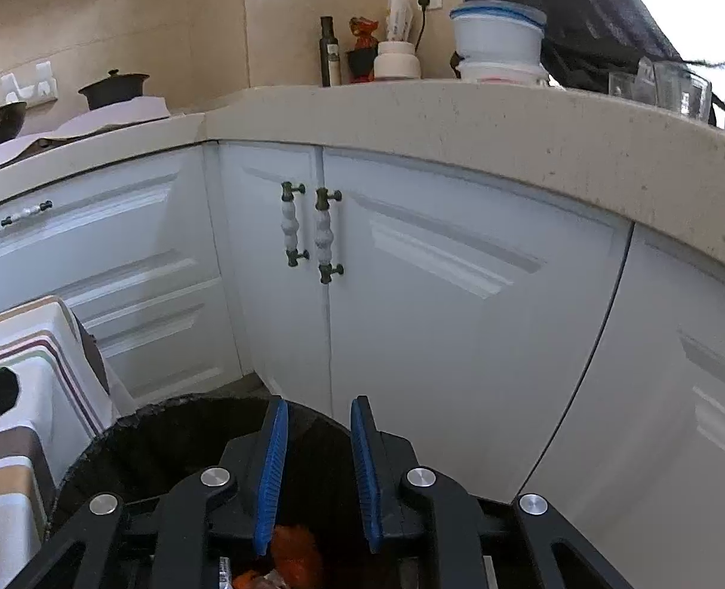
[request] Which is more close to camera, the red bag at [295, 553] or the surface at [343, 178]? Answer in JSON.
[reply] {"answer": "red bag at [295, 553]"}
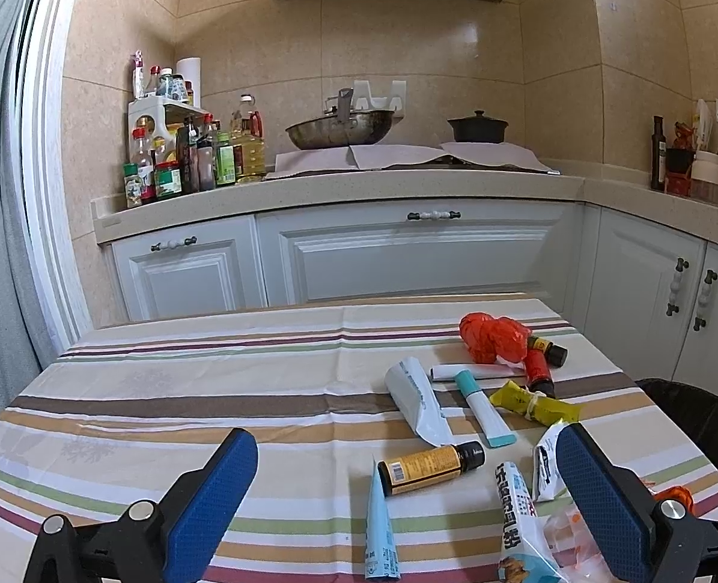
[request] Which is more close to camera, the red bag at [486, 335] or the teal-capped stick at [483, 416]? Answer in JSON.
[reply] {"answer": "teal-capped stick"}
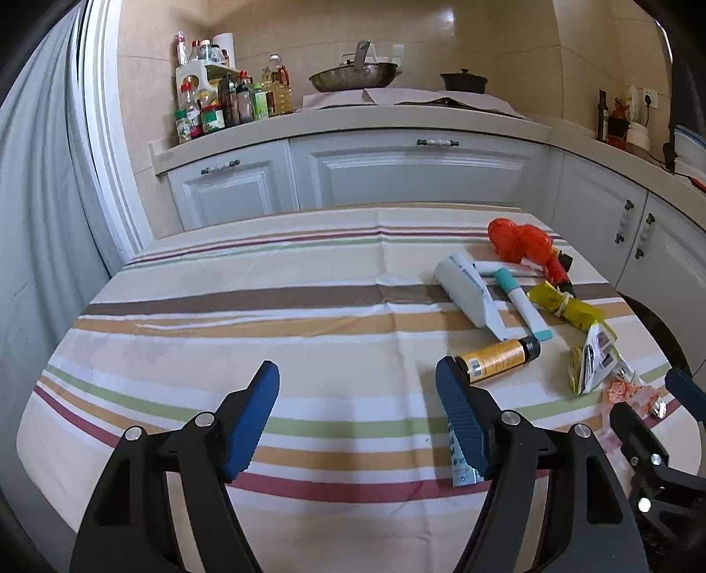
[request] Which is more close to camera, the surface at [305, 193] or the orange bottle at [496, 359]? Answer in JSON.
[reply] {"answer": "orange bottle at [496, 359]"}
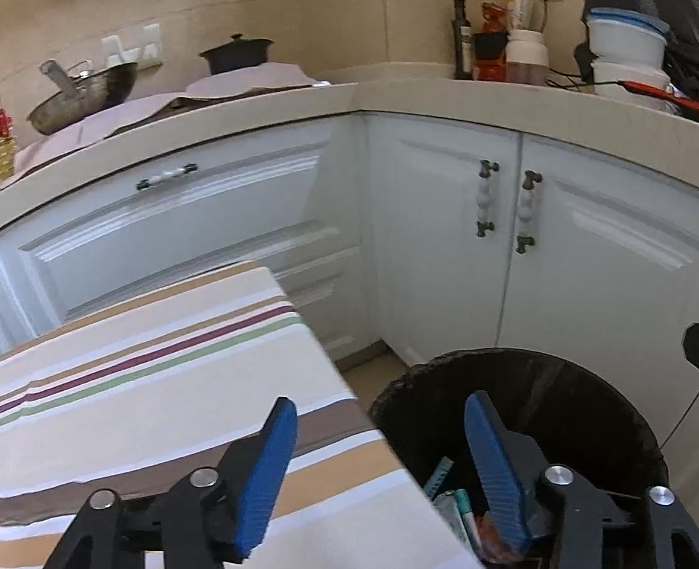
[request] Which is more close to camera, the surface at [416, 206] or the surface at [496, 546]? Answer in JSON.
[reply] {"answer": "surface at [496, 546]"}
